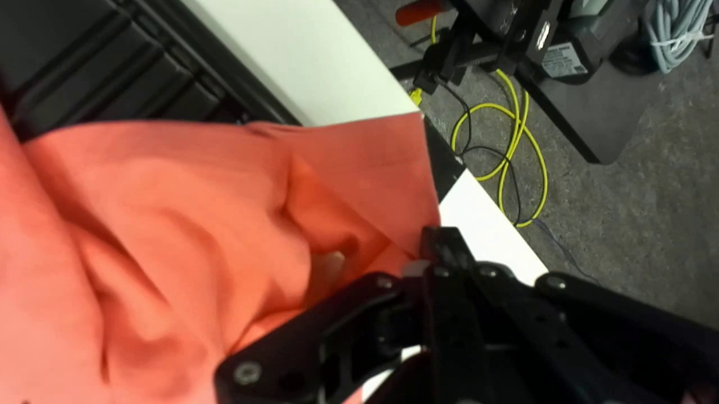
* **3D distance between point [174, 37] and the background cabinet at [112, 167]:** not in frame
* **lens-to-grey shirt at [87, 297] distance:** not in this picture
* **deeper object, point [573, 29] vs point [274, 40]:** point [573, 29]
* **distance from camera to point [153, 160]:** 16.6cm
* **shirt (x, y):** [371, 173]
